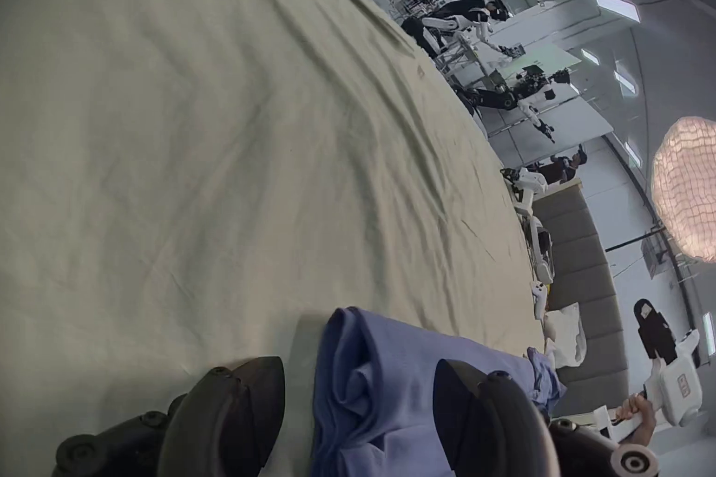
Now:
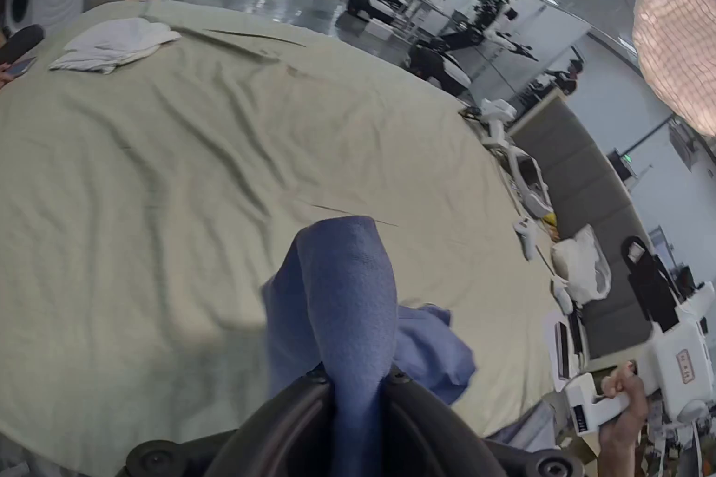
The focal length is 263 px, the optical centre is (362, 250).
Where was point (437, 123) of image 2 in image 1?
[494, 175]
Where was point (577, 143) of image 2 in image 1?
[583, 230]
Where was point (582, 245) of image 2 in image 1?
[569, 318]
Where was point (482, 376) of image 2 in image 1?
hidden
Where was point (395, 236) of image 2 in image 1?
[495, 271]
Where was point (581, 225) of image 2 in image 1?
[571, 301]
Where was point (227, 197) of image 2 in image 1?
[415, 175]
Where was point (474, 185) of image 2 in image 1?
[516, 242]
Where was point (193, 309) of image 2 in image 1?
[403, 303]
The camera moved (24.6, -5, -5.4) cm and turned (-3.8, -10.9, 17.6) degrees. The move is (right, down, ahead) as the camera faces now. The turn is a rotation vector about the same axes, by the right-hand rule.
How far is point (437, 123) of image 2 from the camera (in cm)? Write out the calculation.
Match in image 1: (494, 175)
Lens distortion: too large to triangulate
Depth by eye ≈ 72.6 cm
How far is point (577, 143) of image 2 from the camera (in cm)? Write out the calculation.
Match in image 1: (583, 230)
Lens distortion: too large to triangulate
Depth by eye ≈ 80.2 cm
